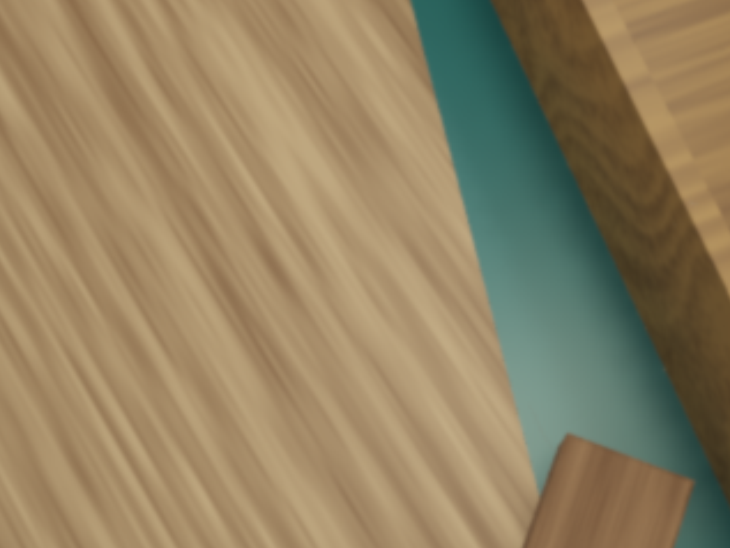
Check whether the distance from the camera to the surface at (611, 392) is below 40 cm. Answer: yes
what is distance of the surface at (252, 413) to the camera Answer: It's 25.3 cm away.
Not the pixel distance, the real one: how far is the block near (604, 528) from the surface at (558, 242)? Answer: The distance is about 7.2 cm.
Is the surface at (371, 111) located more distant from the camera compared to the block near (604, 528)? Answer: yes
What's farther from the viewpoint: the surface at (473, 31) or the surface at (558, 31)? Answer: Farther: the surface at (473, 31)
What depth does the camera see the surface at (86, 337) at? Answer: Maybe 26.0 cm.
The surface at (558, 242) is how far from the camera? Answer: Estimated at 26.2 cm.
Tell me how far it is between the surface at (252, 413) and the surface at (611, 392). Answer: Close to 8.2 cm.
